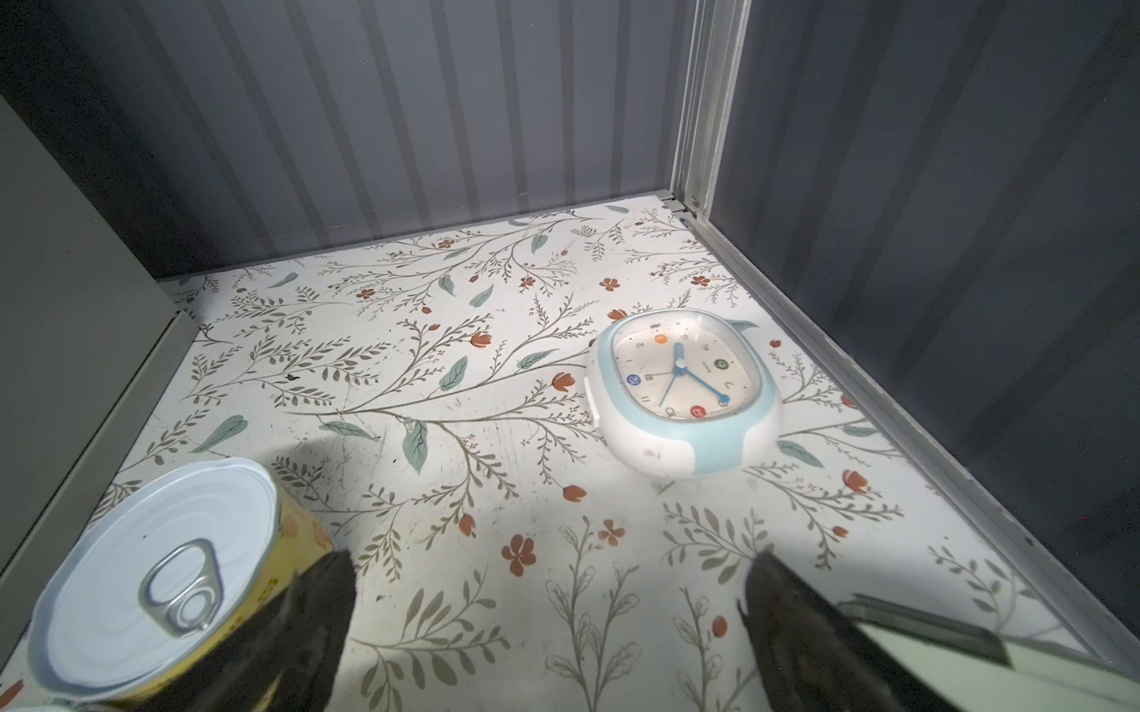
- object width the clock: 0.096 m
